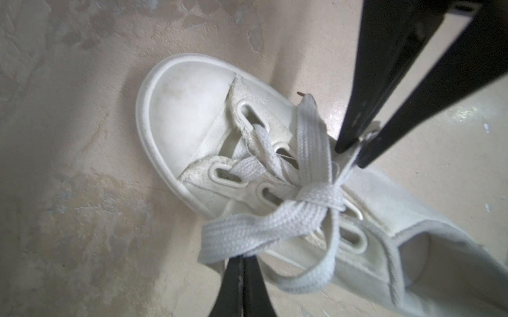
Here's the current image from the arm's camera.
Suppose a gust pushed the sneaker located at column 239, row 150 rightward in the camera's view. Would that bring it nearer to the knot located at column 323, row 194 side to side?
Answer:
yes
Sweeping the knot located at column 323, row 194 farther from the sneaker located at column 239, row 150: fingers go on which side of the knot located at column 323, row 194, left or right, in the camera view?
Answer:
left
